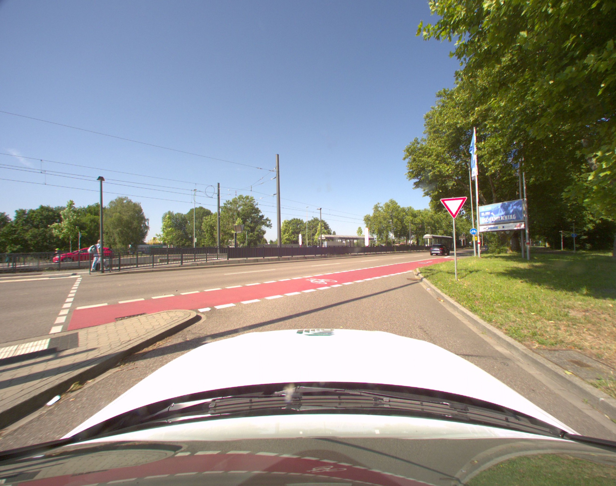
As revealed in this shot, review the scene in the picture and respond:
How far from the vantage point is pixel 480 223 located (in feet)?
62.2

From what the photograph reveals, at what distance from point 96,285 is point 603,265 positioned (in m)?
22.3

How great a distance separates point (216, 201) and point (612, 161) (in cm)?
2890

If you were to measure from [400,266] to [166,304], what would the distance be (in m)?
14.8

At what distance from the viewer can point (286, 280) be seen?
31.7 feet

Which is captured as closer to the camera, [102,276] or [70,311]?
[70,311]

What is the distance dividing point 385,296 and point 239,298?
416 centimetres

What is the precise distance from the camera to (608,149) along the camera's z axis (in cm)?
375

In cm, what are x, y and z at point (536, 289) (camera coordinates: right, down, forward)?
(592, 126, 608)

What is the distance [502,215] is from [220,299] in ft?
67.8

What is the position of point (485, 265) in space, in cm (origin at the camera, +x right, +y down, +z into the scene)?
(914, 125, 1215)

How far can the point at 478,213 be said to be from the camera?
19.1m

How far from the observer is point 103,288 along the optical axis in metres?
7.83

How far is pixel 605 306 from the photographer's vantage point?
4.39 meters

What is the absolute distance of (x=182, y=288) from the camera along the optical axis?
7.86m

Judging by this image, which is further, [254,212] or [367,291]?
[254,212]

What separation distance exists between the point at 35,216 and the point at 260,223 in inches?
1767

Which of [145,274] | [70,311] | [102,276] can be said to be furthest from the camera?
[145,274]

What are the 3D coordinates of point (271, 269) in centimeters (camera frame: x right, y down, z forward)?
(-254, 167, 1417)

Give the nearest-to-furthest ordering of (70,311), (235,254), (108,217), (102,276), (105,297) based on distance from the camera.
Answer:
(70,311) → (105,297) → (102,276) → (235,254) → (108,217)

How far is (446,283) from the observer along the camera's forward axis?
7.78 meters

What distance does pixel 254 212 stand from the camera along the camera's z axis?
7003cm

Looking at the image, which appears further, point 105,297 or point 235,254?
point 235,254
